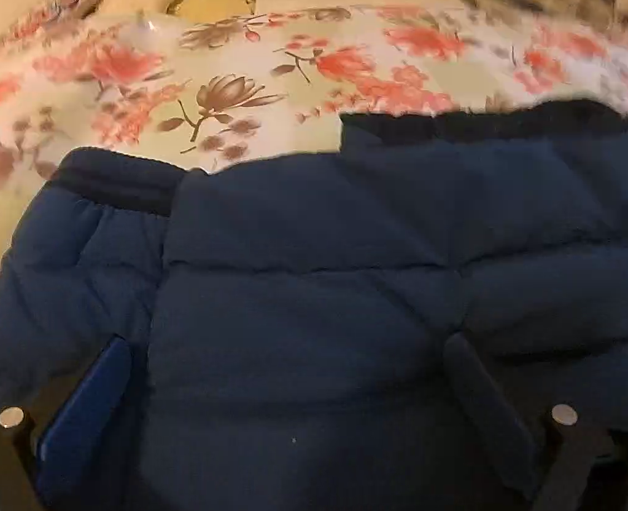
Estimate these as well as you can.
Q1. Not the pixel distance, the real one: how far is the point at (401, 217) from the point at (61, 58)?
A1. Around 36.5 cm, point to point.

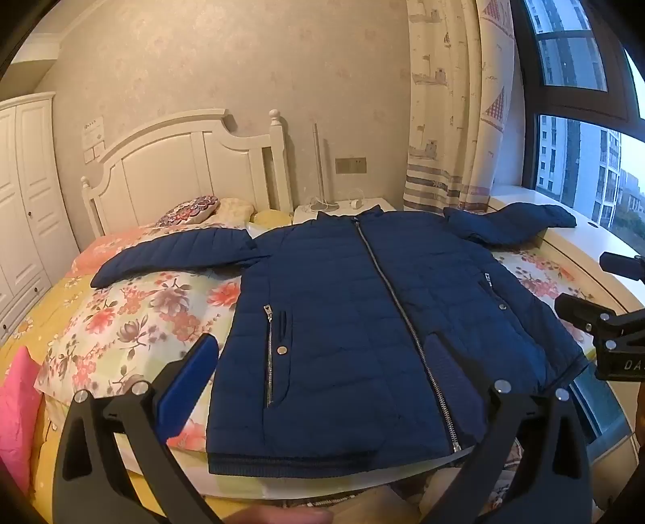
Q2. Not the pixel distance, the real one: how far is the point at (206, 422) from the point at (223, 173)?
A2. Around 134.7 cm, point to point.

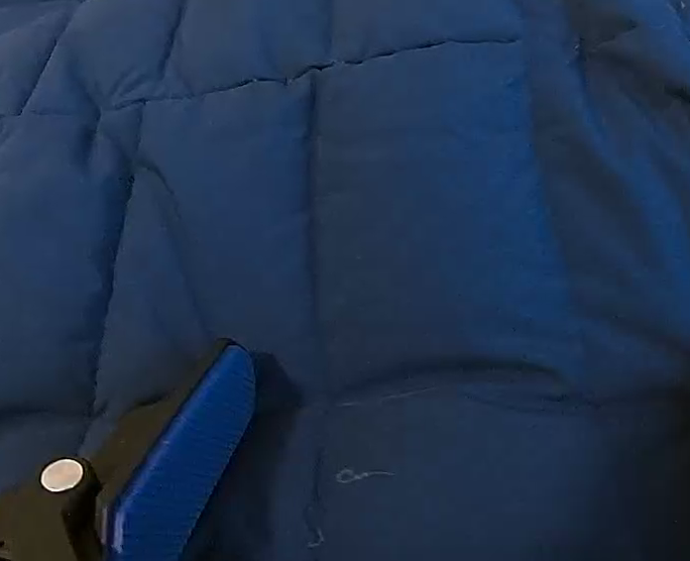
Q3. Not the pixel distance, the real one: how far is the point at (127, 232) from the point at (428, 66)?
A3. Around 7.7 cm, point to point.

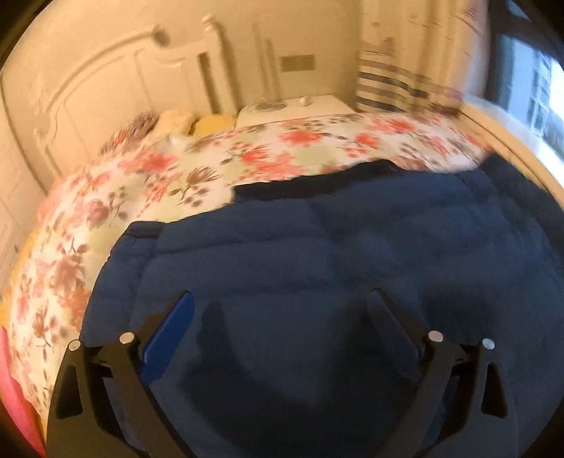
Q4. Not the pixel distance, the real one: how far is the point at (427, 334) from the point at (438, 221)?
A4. Around 11.0 cm, point to point.

